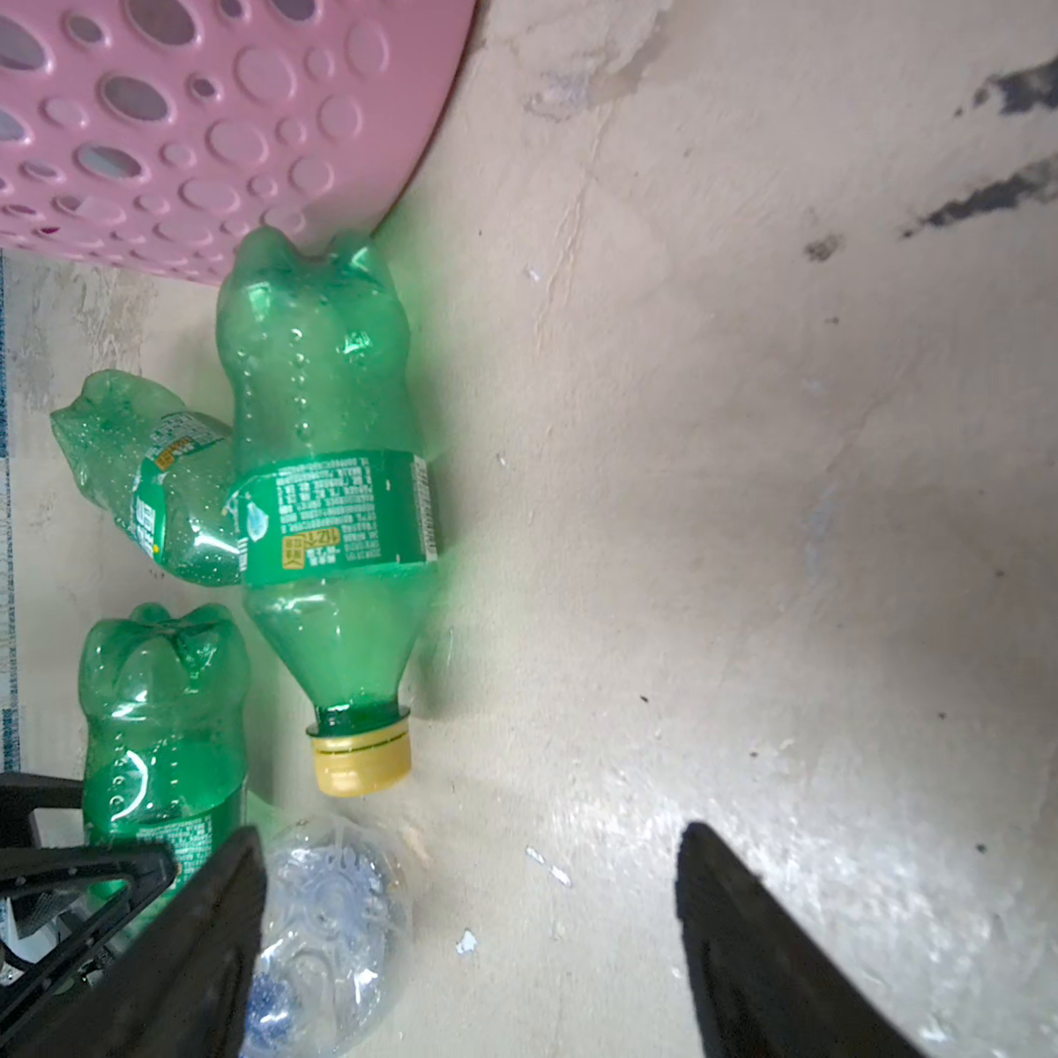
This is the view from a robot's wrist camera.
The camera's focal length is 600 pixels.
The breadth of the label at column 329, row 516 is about 3 cm.
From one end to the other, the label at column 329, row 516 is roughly 6 cm.
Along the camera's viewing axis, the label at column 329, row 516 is 17 cm out.
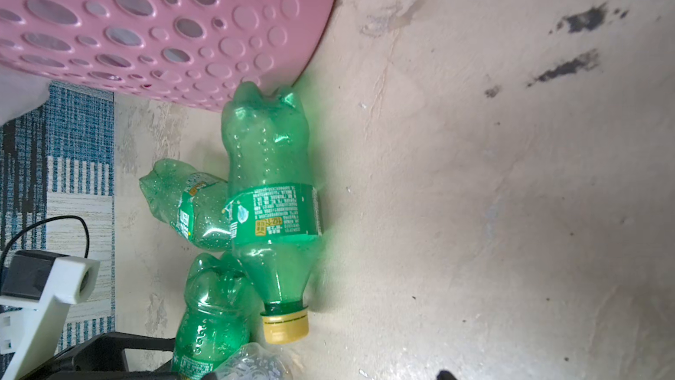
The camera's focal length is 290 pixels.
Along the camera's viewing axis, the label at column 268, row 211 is 18 cm out.
